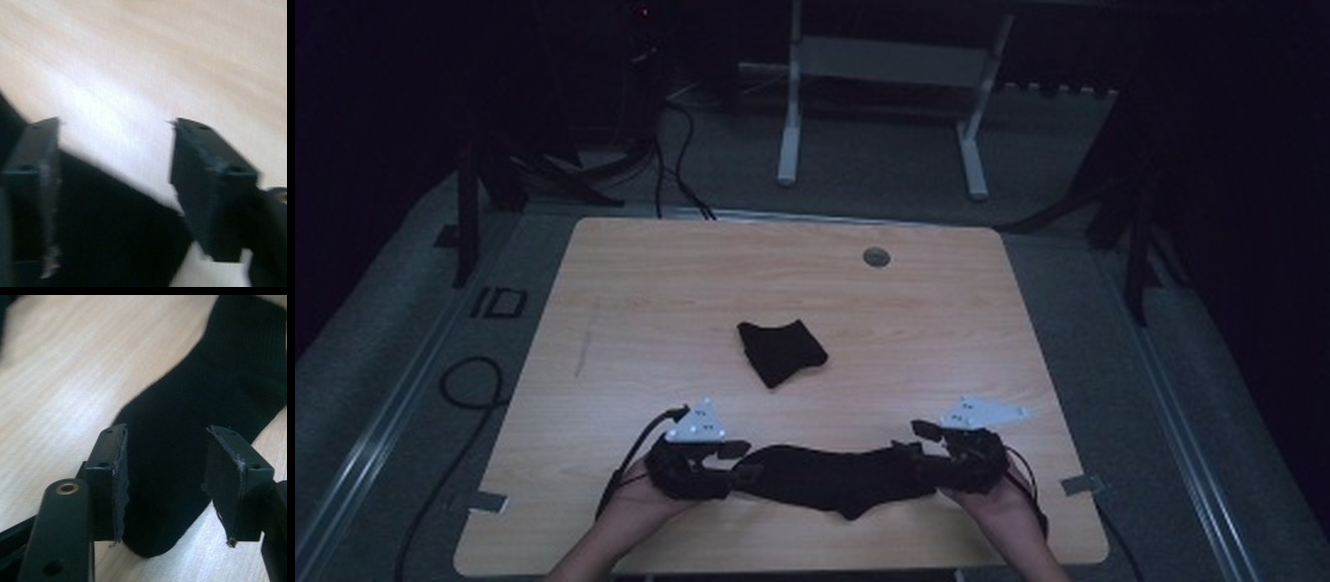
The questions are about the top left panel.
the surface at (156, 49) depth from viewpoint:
212 millimetres
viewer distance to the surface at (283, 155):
180 millimetres
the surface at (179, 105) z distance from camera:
191 millimetres
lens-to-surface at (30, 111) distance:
181 millimetres
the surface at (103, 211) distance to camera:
152 millimetres
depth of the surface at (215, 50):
215 millimetres
